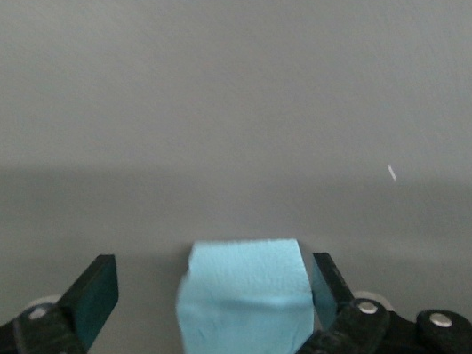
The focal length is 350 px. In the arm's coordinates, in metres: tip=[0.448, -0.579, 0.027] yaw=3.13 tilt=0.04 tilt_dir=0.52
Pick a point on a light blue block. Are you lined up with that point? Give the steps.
Light blue block: pixel (247, 300)
Spot straight below the gripper: (219, 258)
Gap right in the image ≈ 0.015 m
Gap up in the image ≈ -0.013 m
Image right, in the arm's axes = (cos(yaw), sin(yaw)) = (cos(3.13), sin(3.13)) = (-1.000, 0.012)
Image up, in the arm's axes = (-sin(yaw), cos(yaw)) = (-0.012, -1.000)
Move = gap right × image right + gap up × image up = 0.015 × (-1.000, 0.012) + (-0.013) × (-0.012, -1.000) = (-0.015, 0.013) m
Goal = tip + move = (0.448, -0.579) + (-0.015, 0.013) = (0.433, -0.566) m
Distance to move = √((-0.015)² + 0.013²) = 0.01985 m
Lined up (within 0.02 m)? 0.01985 < 0.02, so yes
